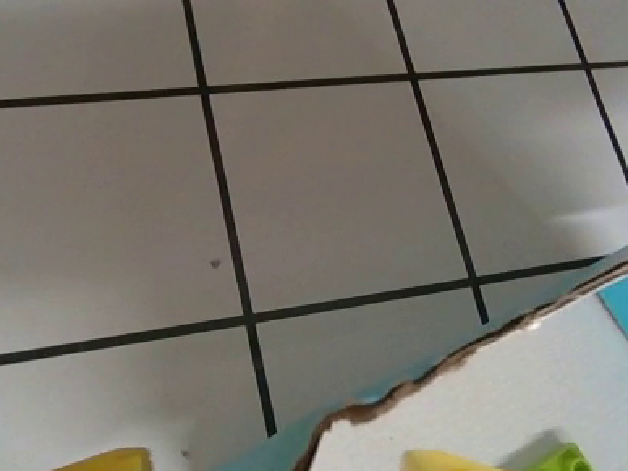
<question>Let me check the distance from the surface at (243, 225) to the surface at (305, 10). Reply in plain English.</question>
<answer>I get 11.2 centimeters.</answer>
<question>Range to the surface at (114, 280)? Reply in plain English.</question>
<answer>Approximately 23.5 centimeters.</answer>
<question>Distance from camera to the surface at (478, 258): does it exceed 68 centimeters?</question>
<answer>no</answer>
